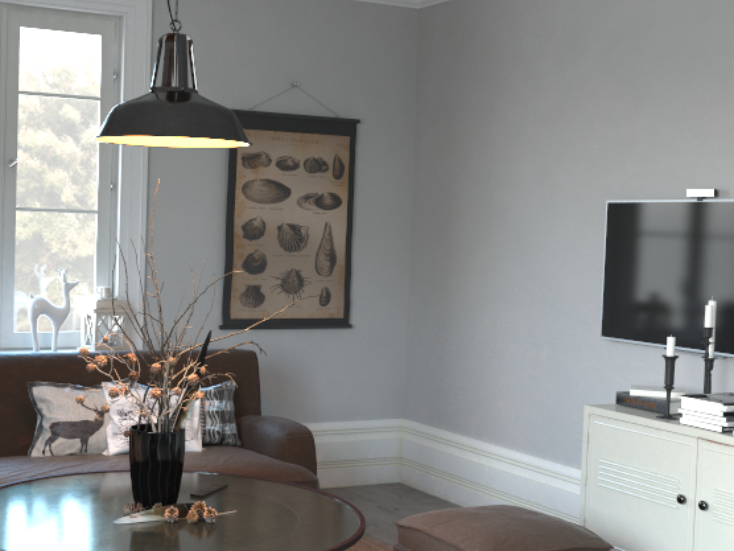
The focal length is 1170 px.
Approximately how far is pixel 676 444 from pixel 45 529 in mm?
2212

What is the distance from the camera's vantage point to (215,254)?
602cm

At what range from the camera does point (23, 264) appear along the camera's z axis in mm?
5541

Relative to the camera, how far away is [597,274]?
17.6 ft

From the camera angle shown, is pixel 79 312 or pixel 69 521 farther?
pixel 79 312

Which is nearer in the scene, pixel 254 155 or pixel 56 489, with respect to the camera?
pixel 56 489

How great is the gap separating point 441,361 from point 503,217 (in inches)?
36.0

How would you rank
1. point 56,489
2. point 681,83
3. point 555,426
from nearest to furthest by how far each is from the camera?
point 56,489 → point 681,83 → point 555,426

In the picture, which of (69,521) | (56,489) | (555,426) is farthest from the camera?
(555,426)

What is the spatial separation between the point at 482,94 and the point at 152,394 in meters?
3.10

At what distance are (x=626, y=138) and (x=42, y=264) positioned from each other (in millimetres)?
2775

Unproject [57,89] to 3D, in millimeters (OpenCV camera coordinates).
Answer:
(-1503, -907, 5586)

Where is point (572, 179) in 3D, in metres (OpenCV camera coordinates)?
(0.94, -0.44, 5.51)

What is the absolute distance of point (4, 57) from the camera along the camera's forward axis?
5427 millimetres

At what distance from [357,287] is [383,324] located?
0.27m

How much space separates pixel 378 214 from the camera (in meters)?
6.52

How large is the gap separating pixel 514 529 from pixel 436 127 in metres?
3.01

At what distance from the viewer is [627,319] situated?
202 inches

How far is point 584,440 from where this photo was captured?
465 centimetres

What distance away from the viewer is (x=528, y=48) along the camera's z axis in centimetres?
578

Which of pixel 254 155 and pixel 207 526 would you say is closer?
pixel 207 526

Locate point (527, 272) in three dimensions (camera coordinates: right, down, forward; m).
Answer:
(0.77, -0.01, 5.77)

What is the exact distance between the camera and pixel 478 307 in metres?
6.10
